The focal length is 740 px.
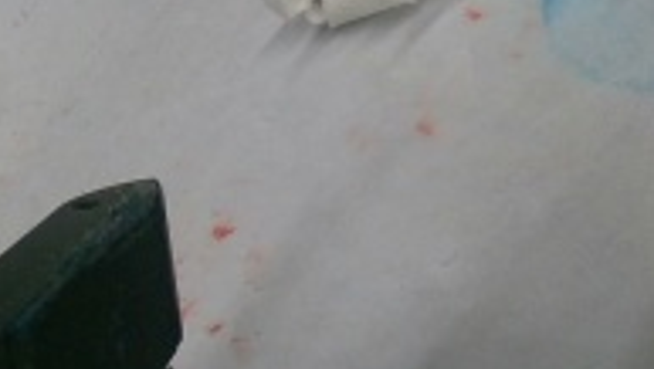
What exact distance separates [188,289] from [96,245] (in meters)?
0.062

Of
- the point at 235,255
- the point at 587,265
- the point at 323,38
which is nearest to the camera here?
the point at 587,265

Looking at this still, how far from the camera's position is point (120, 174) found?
0.172 meters

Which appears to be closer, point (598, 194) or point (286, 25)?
point (598, 194)

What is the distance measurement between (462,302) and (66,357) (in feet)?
0.223

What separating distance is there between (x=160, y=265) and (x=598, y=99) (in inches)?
3.30

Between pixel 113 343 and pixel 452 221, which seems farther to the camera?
pixel 452 221

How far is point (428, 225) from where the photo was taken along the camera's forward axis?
0.440ft

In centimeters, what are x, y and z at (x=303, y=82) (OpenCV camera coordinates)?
(-0.5, -2.2, 16.5)

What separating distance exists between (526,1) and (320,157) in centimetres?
5.4

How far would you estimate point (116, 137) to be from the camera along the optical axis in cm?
17.8

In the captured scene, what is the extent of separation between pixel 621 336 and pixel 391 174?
0.054 meters

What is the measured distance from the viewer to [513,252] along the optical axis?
4.91 inches

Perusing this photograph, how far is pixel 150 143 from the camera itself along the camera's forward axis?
0.567ft

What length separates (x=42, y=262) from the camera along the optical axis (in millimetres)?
83

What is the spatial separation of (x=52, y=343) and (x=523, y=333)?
7.3 centimetres

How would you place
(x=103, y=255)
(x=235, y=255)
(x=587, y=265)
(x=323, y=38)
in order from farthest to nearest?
(x=323, y=38) > (x=235, y=255) > (x=587, y=265) > (x=103, y=255)

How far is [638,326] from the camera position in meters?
0.109

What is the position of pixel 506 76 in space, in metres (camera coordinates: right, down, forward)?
(0.036, -0.021, 0.145)

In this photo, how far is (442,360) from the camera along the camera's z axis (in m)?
0.119

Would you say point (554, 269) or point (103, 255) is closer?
point (103, 255)

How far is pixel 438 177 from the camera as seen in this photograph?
0.139m

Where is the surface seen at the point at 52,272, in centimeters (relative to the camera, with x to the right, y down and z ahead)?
(-2.8, 0.9, 8.0)
